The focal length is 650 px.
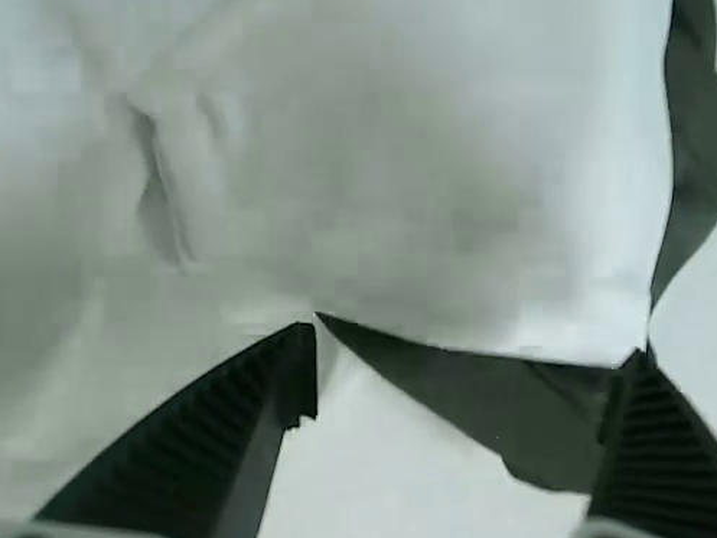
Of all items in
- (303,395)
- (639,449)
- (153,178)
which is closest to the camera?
(639,449)

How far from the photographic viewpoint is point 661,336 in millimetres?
182

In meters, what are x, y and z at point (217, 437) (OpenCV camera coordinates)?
(-0.021, 0.025, 0.099)

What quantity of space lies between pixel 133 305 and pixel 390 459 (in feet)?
0.247

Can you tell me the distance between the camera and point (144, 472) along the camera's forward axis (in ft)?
0.296

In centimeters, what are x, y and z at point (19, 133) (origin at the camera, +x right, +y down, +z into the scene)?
(-7.8, -3.1, 14.9)

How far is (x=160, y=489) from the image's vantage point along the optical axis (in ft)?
0.289

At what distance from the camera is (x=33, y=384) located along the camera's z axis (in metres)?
0.154

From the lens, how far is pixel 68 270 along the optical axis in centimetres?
15.3

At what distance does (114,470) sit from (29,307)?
0.257ft

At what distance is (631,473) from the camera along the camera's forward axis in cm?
9.0

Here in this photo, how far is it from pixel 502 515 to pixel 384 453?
3.7 cm

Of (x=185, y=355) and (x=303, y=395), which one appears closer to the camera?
(x=303, y=395)

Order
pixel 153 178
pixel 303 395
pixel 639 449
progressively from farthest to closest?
pixel 153 178 > pixel 303 395 > pixel 639 449

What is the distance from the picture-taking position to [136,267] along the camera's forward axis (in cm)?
15.6

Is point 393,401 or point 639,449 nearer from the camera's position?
point 639,449

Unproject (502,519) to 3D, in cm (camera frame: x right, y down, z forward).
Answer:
(3.8, 6.7, 17.6)

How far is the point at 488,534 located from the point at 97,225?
12.8 cm

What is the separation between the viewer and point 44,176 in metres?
0.150

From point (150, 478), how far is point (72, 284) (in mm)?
79

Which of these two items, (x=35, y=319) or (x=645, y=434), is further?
(x=35, y=319)

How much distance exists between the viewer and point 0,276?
150 mm
